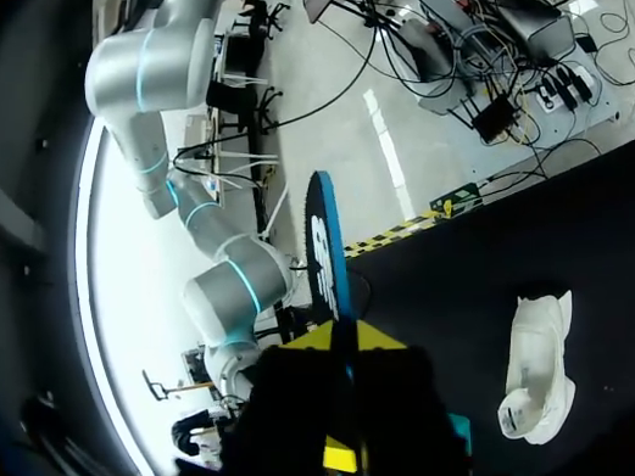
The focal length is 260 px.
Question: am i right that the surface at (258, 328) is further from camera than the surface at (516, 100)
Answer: Yes.

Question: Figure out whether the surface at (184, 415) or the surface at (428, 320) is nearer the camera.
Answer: The surface at (428, 320).

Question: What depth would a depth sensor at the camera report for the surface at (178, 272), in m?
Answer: 2.72 metres.

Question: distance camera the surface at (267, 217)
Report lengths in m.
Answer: 3.46 metres.

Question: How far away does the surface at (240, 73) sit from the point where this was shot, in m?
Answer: 3.52 metres.

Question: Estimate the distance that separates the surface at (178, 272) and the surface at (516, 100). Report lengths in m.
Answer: 3.32 metres.

